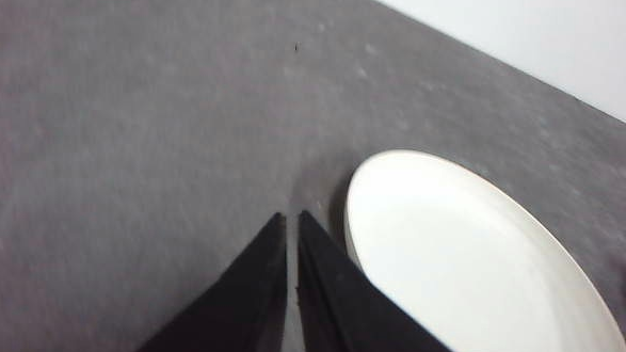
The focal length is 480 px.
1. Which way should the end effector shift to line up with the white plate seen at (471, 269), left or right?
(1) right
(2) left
(1)
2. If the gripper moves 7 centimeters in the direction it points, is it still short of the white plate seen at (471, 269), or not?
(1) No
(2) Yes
(2)
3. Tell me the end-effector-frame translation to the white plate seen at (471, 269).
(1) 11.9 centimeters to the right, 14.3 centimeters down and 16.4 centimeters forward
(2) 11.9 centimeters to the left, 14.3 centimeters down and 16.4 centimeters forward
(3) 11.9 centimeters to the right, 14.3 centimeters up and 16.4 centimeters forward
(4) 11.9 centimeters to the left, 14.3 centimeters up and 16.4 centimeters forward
(1)
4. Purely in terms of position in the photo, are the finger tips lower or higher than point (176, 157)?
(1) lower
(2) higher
(1)
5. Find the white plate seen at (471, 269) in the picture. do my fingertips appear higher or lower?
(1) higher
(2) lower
(1)
